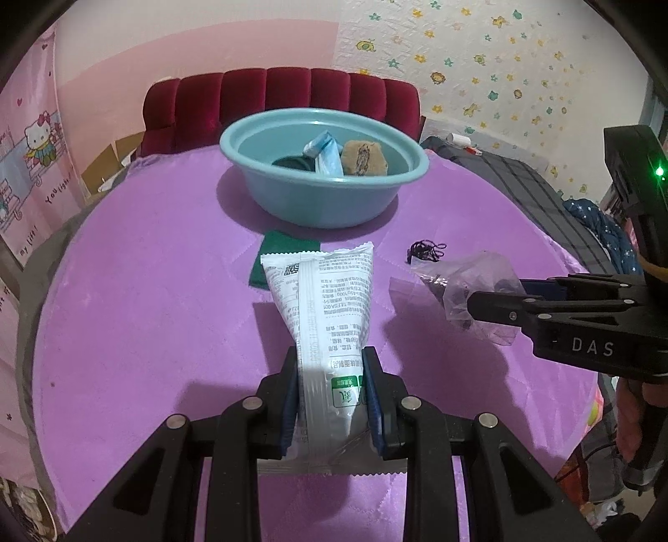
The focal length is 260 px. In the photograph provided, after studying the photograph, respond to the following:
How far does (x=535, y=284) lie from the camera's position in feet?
0.46

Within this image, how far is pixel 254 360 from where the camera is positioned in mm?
202

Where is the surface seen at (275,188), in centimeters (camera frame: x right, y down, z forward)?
(-5.5, -10.2, 24.4)

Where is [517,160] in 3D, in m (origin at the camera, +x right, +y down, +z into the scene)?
(1.420, -0.968, 1.373)

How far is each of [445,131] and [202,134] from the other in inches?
50.34

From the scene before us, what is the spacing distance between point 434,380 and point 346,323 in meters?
0.15

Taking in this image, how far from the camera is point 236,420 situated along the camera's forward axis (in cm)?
6.8

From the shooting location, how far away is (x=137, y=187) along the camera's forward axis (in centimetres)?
31.8

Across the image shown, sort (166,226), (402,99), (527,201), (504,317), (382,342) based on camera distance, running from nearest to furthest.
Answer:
(504,317) < (382,342) < (166,226) < (402,99) < (527,201)

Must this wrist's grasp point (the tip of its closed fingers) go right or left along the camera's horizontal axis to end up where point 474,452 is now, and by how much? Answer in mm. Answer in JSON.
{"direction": "right", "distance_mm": 44}

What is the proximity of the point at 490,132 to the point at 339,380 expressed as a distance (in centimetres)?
189.3

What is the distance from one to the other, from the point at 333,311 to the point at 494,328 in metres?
0.11

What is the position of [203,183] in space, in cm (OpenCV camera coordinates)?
(-19.5, -16.4, 34.2)

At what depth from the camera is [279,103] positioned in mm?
825

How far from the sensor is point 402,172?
32.4cm

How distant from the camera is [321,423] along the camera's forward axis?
92mm

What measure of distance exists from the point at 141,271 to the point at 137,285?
0.02 metres

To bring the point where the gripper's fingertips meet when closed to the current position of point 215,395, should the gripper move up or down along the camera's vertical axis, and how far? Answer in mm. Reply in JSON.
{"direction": "down", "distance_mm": 51}

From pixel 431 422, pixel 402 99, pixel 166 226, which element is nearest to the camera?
pixel 431 422

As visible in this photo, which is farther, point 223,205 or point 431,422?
point 223,205

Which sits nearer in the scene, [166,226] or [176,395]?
[176,395]

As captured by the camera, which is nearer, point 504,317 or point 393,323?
point 504,317

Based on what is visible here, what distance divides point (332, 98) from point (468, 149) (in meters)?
0.83

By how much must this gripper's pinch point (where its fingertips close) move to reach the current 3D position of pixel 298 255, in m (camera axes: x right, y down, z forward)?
(-0.019, -0.056, 0.029)

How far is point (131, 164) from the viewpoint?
33.9cm

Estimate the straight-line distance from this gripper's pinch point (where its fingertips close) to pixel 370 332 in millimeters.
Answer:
110

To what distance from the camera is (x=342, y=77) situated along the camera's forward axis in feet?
2.71
